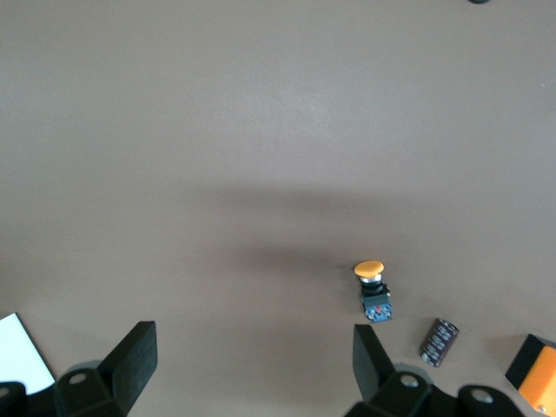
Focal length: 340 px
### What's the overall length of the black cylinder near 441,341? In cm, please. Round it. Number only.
7

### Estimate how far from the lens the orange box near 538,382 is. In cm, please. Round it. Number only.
44

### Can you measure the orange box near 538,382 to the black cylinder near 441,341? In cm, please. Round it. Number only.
13

